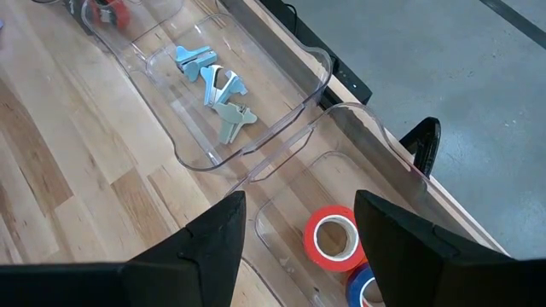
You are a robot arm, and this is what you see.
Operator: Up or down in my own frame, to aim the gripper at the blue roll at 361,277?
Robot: down
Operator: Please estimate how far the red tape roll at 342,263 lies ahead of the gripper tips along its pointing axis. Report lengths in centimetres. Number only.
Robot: 10.6
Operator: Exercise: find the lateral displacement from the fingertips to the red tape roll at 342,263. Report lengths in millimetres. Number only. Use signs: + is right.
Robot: +49
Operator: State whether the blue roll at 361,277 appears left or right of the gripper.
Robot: right
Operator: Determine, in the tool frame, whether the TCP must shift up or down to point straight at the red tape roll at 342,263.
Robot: down
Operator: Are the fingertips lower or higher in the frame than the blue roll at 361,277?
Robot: higher
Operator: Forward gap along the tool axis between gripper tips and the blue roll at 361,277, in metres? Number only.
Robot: 0.098
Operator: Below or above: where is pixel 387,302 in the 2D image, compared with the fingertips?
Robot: below
